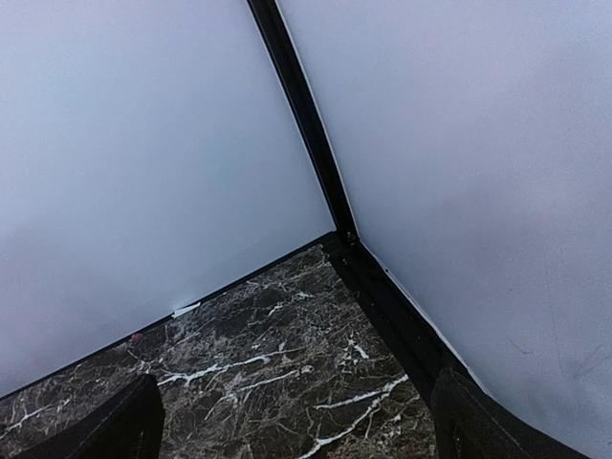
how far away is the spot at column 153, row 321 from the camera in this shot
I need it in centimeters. 59.0cm
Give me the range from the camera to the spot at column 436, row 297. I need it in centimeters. 38.0cm
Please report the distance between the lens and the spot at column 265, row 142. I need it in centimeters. 49.3cm
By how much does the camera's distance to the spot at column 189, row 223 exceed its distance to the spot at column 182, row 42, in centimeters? 14.0cm
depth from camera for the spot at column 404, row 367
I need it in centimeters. 35.6cm
